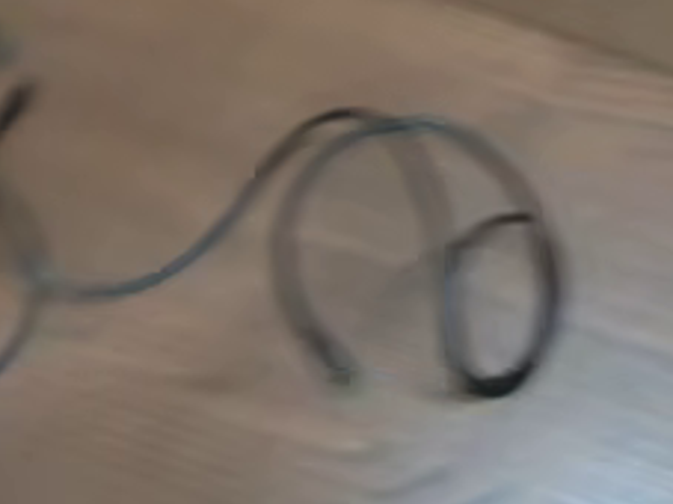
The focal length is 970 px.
Question: Estimate the camera's range to the spot at pixel (x=318, y=149). Answer in a sentence.
Answer: By my estimate, the spot at pixel (x=318, y=149) is 535 mm from the camera.

Question: Quick one: depth of the spot at pixel (x=265, y=277)? Answer in a sentence.
Answer: From the lens, the spot at pixel (x=265, y=277) is about 512 mm away.

Question: The spot at pixel (x=330, y=173) is how far from the camera? Answer in a sentence.
Answer: The depth of the spot at pixel (x=330, y=173) is 530 mm.

Question: Compute the depth of the spot at pixel (x=360, y=461) in camera coordinates. Answer in a sentence.
Answer: Along the camera's viewing axis, the spot at pixel (x=360, y=461) is 482 mm out.

Question: How far does the spot at pixel (x=318, y=149) sit from the spot at pixel (x=57, y=416)? Answer in a sentence.
Answer: The spot at pixel (x=57, y=416) and the spot at pixel (x=318, y=149) sit about 187 mm from each other.

Question: Depth to the spot at pixel (x=481, y=469), please. Answer in a sentence.
Answer: Along the camera's viewing axis, the spot at pixel (x=481, y=469) is 480 mm out.

Question: How far is the spot at pixel (x=57, y=416) from me, looking through this camera? Answer in a sentence.
Answer: Relative to the camera, the spot at pixel (x=57, y=416) sits at a depth of 490 mm.

Question: How far is the spot at pixel (x=641, y=155) from where the picture was taken? Answer in a sentence.
Answer: The range from the camera to the spot at pixel (x=641, y=155) is 533 mm.

